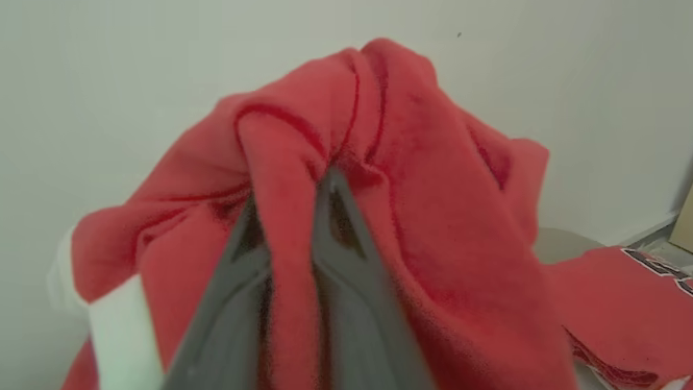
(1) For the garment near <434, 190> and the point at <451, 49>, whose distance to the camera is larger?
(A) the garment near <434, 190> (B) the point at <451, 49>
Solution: (B)
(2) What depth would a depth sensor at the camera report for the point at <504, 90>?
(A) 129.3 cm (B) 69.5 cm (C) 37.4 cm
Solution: (B)
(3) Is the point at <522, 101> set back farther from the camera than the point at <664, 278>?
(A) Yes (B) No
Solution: (A)
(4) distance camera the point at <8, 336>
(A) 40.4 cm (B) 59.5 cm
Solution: (A)
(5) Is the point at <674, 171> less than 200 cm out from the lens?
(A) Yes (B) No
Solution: (A)
